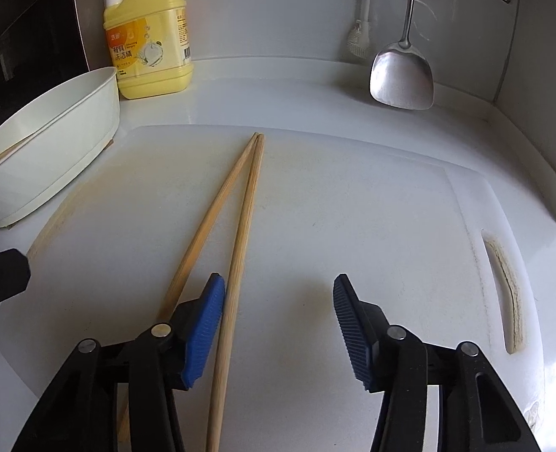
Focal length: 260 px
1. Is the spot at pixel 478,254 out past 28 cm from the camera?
no
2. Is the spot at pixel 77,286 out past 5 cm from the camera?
yes
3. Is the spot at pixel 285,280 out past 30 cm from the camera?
no
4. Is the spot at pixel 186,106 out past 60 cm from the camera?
no
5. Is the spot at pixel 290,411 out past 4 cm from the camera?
yes
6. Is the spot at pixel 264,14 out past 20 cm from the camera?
yes
